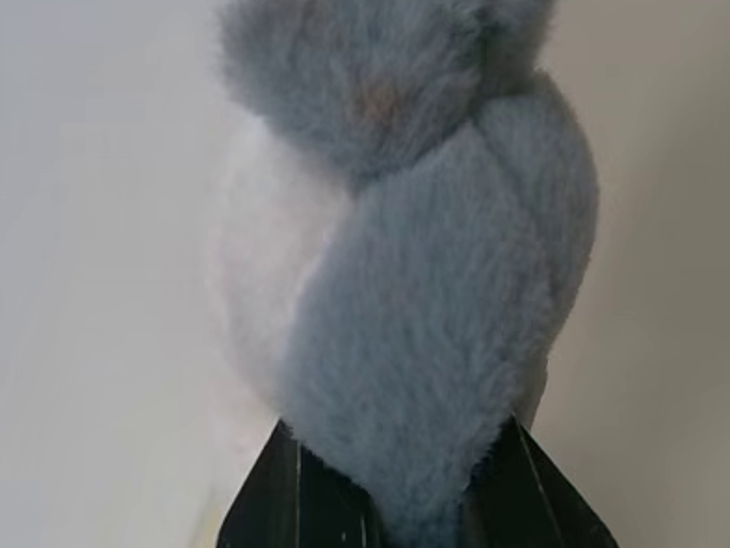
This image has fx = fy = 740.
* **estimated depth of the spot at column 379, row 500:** 66 millimetres
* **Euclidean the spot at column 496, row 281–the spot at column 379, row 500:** 22 millimetres
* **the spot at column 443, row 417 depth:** 65 millimetres
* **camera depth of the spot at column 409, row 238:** 66 millimetres
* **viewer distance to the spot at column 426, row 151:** 69 millimetres
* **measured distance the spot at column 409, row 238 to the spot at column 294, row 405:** 19 millimetres
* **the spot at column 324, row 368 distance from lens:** 66 millimetres
